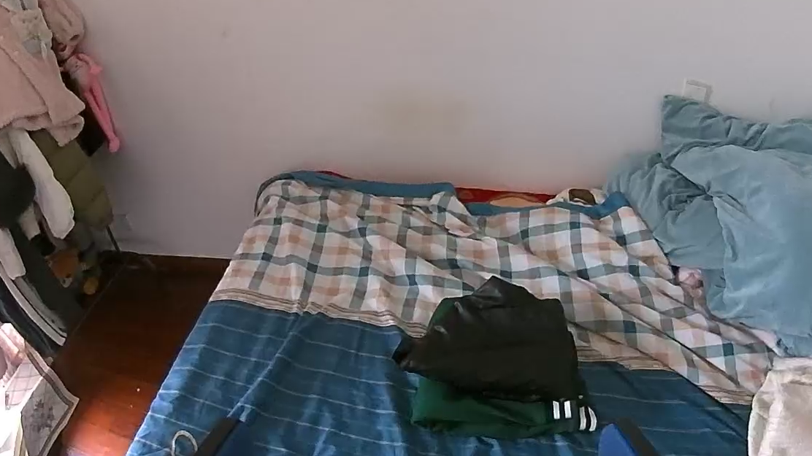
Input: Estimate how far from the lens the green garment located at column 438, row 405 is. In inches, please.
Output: 30.7 in.
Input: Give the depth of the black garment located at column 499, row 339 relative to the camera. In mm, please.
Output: 814 mm.
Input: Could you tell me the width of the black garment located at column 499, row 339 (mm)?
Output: 301 mm.
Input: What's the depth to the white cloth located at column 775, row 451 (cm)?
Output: 65.2 cm.
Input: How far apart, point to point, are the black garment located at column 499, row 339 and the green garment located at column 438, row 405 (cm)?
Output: 16.5 cm.
